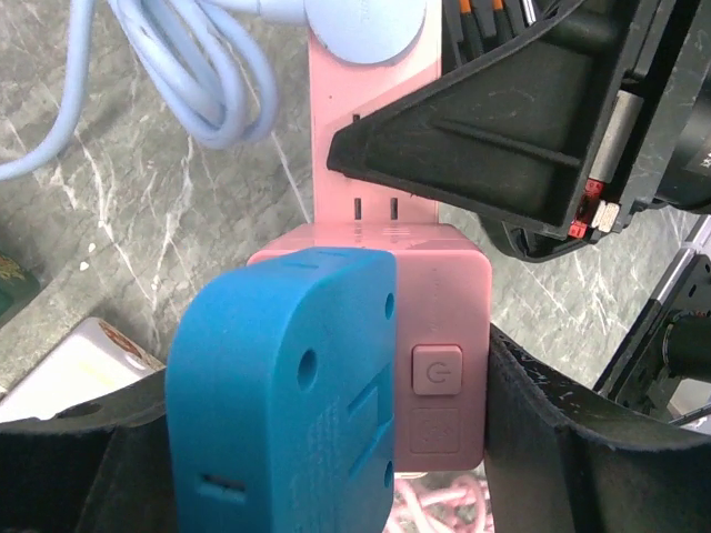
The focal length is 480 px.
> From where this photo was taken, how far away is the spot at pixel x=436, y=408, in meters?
0.119 meters.
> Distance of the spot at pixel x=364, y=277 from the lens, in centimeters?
9.3 centimeters.
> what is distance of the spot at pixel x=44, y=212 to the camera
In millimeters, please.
260 millimeters.
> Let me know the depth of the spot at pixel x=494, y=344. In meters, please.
0.116 meters.
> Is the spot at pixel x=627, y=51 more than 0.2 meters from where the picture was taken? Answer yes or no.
No.
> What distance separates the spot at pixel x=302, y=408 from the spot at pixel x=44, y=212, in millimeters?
247 millimeters.
